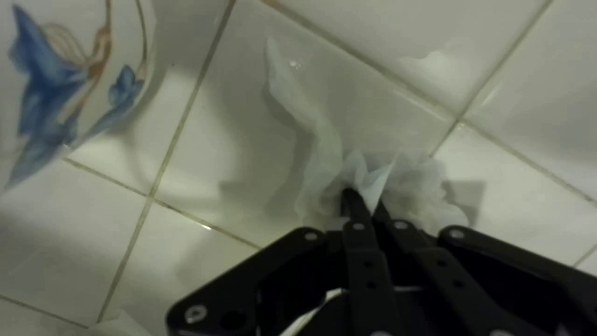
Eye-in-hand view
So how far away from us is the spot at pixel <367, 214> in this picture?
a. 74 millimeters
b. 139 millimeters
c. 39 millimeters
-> b
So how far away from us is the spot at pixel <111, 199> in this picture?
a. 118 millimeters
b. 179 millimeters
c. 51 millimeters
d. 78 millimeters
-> b
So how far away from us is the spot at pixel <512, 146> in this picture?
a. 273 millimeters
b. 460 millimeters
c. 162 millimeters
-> c
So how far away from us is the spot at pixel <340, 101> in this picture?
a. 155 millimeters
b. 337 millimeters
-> a
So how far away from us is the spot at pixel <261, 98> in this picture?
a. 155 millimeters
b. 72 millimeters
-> a
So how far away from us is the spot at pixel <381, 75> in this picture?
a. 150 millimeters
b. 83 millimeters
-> a
